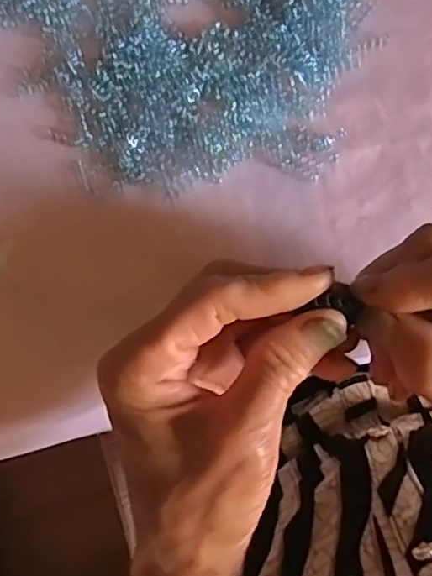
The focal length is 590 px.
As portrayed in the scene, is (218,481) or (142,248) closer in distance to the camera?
(218,481)

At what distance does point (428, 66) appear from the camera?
0.303 metres

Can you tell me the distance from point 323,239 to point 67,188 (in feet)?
0.439

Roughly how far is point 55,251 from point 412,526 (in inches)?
8.72

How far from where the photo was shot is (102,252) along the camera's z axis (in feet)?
0.997

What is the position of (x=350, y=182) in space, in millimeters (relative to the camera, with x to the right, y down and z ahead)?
(69, -54, 297)

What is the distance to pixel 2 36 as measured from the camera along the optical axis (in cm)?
32.0

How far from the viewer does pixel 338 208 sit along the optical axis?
296 millimetres

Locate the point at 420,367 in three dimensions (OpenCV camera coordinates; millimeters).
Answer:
(69, 27, 197)

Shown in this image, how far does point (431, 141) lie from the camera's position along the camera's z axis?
29.6cm

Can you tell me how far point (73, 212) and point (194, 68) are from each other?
0.098 m

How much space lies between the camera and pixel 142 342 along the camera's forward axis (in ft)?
0.699

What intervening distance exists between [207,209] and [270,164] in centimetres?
4.0

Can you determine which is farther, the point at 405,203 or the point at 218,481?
the point at 405,203

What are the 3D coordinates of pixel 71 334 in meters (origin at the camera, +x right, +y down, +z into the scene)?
(-0.072, 0.023, 0.303)

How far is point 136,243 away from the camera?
0.302m

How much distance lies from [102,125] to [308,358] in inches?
6.77

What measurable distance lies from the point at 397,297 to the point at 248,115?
0.145m

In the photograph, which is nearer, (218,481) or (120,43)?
(218,481)

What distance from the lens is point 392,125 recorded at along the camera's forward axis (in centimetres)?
29.9

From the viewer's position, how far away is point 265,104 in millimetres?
299
